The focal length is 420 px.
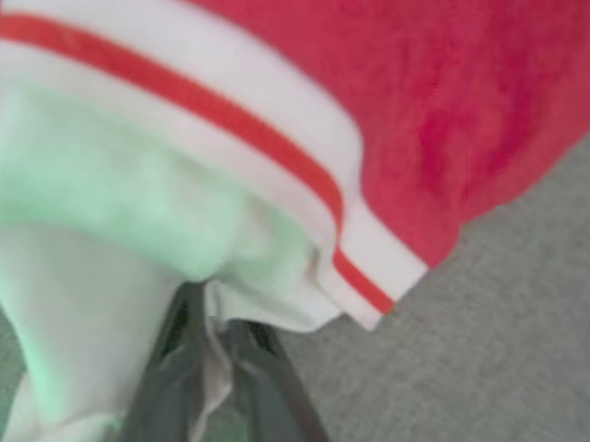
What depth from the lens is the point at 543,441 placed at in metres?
0.104

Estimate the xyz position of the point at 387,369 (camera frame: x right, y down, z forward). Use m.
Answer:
(0.020, 0.032, 0.096)

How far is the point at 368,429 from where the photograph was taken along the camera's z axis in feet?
0.313

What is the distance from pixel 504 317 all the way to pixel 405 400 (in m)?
0.028

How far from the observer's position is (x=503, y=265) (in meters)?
0.101

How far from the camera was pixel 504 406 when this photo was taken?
101 mm

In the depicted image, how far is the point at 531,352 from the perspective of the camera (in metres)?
0.102

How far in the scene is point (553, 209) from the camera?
0.103m

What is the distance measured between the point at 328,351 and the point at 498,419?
41 mm

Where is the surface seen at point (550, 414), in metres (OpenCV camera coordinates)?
(0.057, 0.044, 0.104)

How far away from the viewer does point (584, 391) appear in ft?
0.346

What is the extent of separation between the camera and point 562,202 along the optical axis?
0.103m

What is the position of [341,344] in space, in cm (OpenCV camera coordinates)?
(1.0, 2.7, 9.6)

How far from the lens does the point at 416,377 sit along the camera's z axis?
3.82 inches
